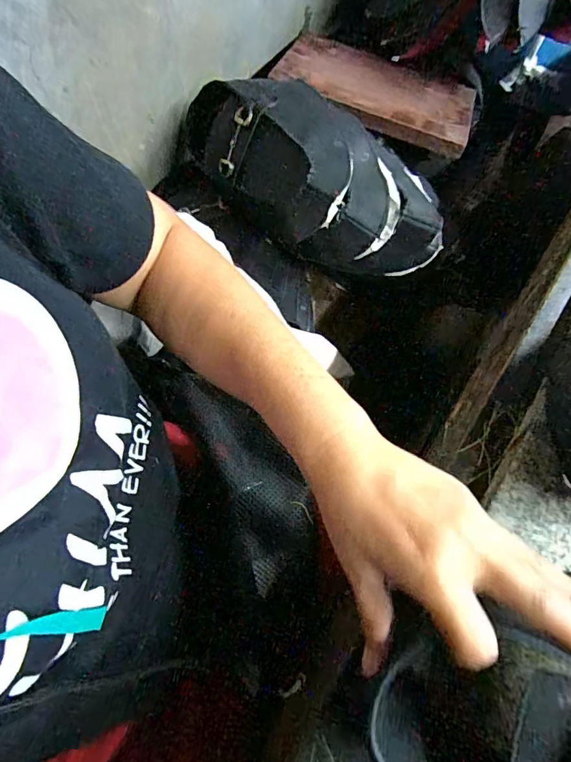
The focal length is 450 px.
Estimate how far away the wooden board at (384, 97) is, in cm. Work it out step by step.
Opposite edges: (284, 54), (471, 129)
Actual span ≈ 28.6 cm
Apparent span = √((471 − 284)² + (129 − 54)²) = 201 px
Depth = focal length × actual span / apparent span = 450 × 28.6 / 201 = 64.0 cm
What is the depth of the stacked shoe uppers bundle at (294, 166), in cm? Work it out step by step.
Opposite edges: (198, 91), (429, 264)
Actual span ≈ 33.8 cm
Apparent span = √((429 − 198)² + (264 − 91)²) = 289 px
Depth = focal length × actual span / apparent span = 450 × 33.8 / 289 = 52.6 cm
